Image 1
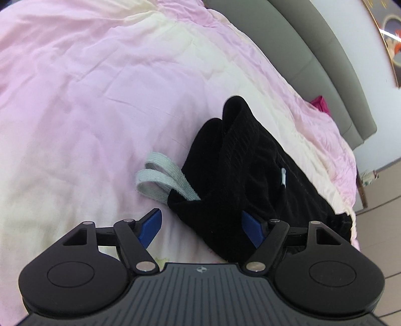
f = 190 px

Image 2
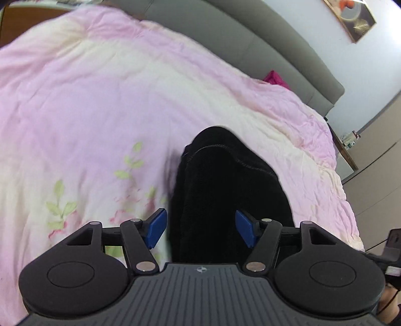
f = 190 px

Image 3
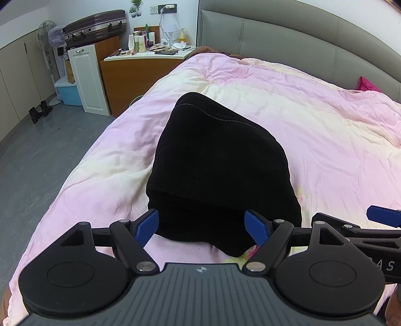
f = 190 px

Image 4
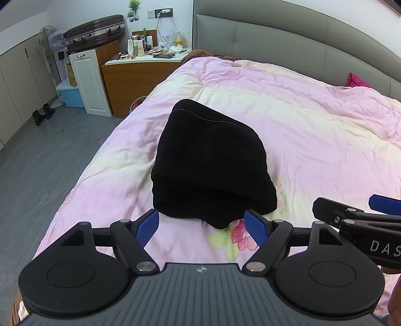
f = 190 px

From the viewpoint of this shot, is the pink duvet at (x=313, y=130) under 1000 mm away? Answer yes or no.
yes

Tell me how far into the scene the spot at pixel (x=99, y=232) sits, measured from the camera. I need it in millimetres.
It's about 84 mm away.

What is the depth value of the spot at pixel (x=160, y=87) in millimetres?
Estimated at 744 mm.

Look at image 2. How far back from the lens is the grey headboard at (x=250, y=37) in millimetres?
The depth is 916 mm.

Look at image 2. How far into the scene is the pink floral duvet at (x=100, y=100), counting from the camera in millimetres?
Depth: 310 mm.

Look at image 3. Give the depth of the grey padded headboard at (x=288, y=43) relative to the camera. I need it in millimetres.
The depth is 914 mm.

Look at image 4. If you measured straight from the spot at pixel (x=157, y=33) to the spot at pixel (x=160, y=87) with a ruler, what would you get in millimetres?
Roughly 1104 mm.

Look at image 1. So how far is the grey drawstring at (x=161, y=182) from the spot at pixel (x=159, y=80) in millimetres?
That's roughly 162 mm.

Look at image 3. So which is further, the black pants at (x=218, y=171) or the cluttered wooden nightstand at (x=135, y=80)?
I'd go with the cluttered wooden nightstand.

